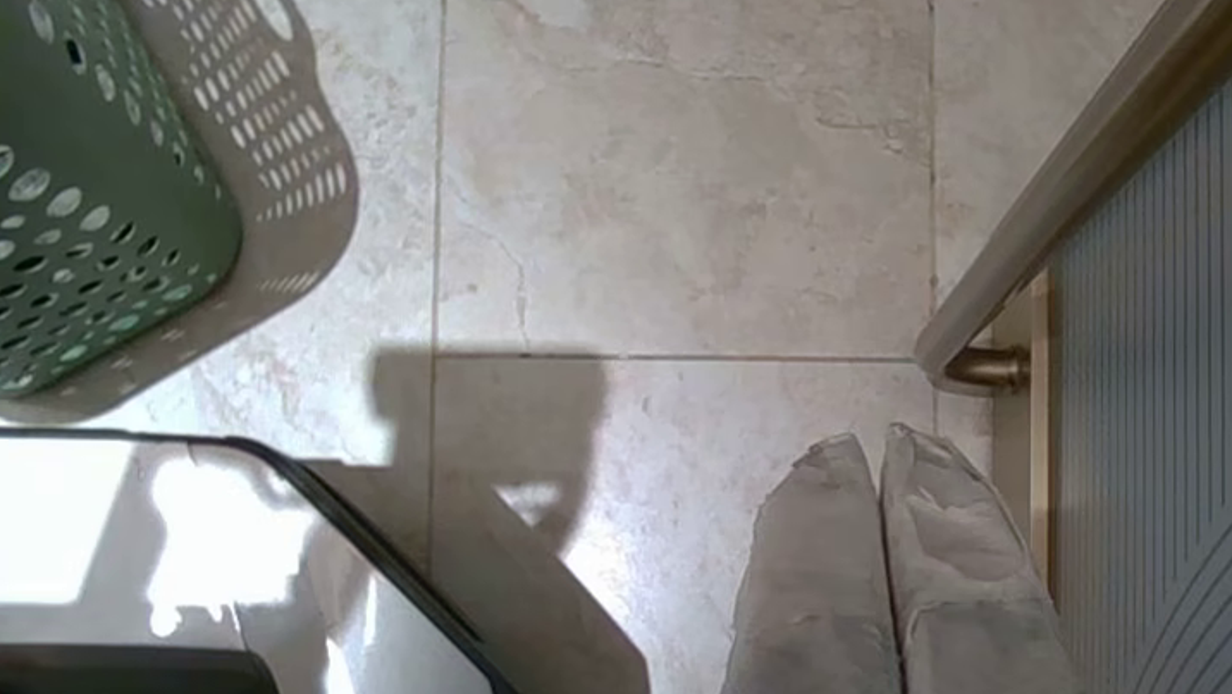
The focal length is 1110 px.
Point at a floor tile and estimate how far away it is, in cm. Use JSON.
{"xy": [690, 28], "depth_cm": 74.1}
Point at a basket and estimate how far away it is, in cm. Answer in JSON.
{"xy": [33, 238], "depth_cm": 51.9}
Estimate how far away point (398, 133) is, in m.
0.730
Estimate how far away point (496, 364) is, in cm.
72.4
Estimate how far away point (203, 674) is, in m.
0.466
